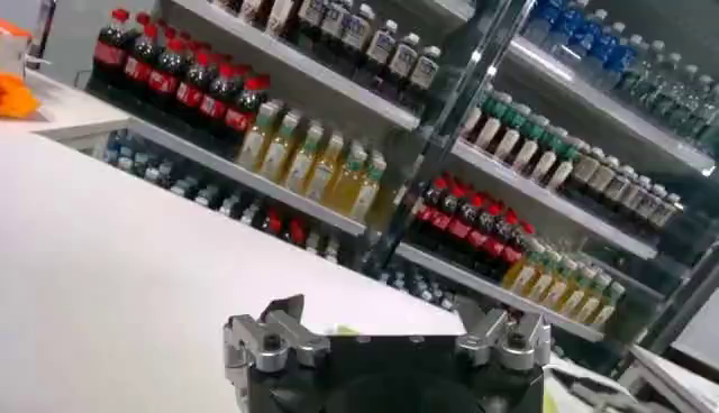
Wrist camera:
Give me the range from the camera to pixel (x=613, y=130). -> Approx. 1.336 m
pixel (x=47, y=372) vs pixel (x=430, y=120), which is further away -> Pixel (x=430, y=120)
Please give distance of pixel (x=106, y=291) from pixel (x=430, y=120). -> Approx. 0.884 m
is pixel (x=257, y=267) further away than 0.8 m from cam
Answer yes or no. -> No
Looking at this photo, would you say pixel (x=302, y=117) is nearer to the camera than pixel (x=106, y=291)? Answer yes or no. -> No
